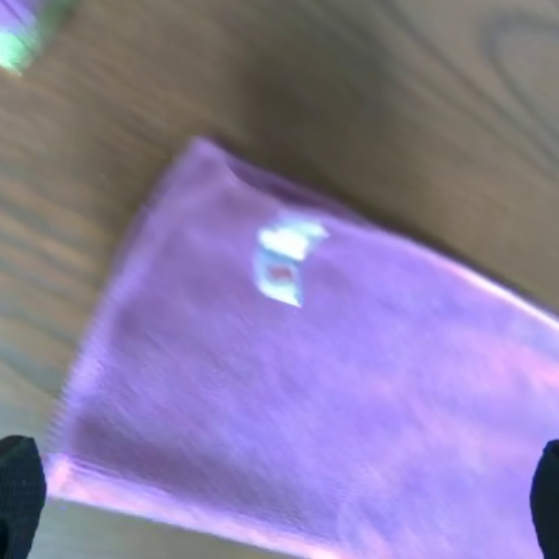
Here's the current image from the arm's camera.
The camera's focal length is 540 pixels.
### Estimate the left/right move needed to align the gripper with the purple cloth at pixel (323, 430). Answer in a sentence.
I'd say 0.019 metres right.

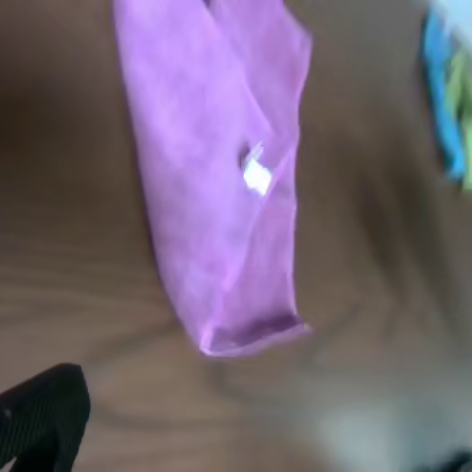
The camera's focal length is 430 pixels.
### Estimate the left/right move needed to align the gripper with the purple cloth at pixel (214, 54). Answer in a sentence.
I'd say 0.053 metres left.

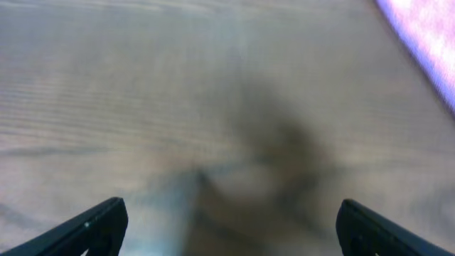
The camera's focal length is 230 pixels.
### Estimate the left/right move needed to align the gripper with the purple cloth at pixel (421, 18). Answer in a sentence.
I'd say 0.210 metres right.

